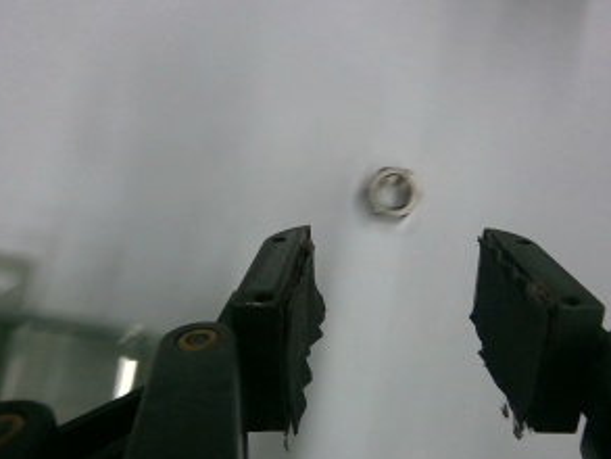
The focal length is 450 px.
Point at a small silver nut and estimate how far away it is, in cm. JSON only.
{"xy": [393, 190], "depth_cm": 19.8}
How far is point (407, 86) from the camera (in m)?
0.20
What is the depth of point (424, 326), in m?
0.19
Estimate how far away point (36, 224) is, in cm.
18.4
